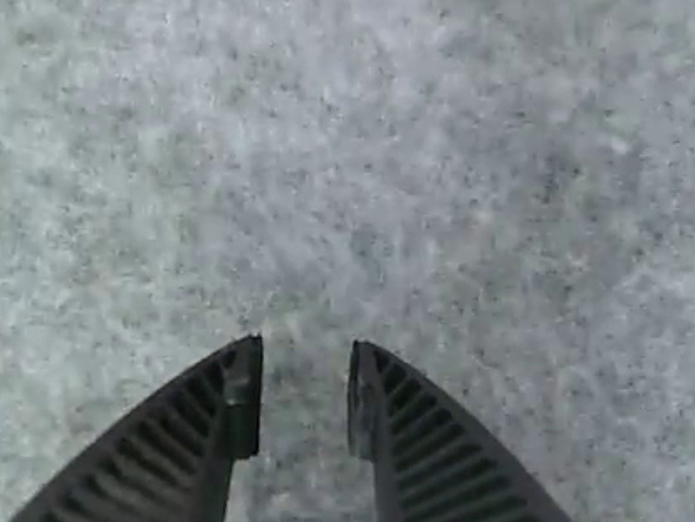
The spot at column 653, row 250 — depth?
[A] 14.4cm
[B] 55.0cm
[C] 28.1cm
Answer:
A
Can you measure the spot at column 653, row 250 to the spot at column 588, row 281?
Answer:
1.4cm
Where along the depth axis is the spot at column 356, row 294, counting from the camera?
[A] 13.9cm
[B] 29.4cm
Answer:
A
please estimate depth for the spot at column 506, row 153
[A] 4.6cm
[B] 14.3cm
[C] 25.1cm
[D] 8.1cm
Answer:
B
